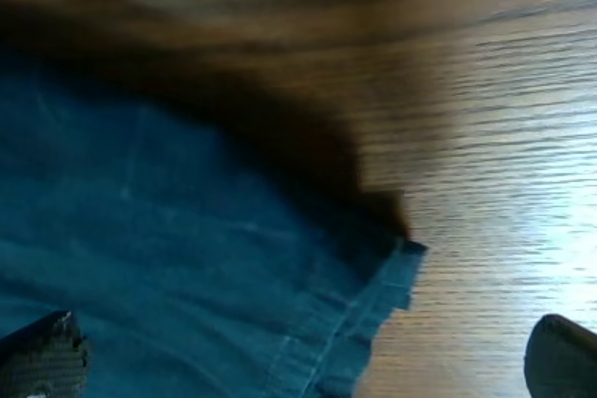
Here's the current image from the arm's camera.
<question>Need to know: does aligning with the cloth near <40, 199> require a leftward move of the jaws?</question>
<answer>yes</answer>
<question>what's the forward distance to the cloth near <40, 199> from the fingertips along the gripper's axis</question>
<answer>Estimated 5 cm.</answer>
